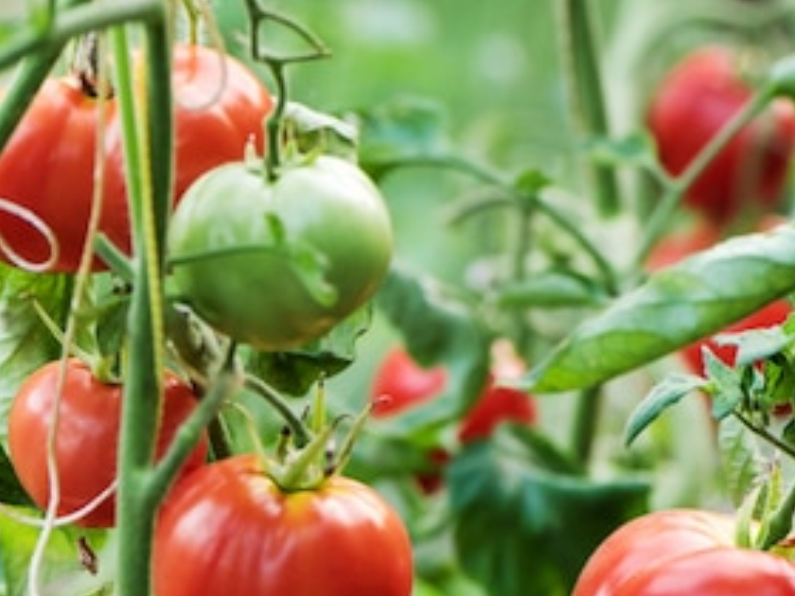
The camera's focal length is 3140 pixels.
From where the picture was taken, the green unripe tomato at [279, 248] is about 30.9 inches away.
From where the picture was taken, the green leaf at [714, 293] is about 30.6 inches away.
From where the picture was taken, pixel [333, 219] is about 31.5 inches away.
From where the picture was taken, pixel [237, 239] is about 31.3 inches away.
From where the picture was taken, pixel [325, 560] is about 33.5 inches away.
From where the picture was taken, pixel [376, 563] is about 34.0 inches away.
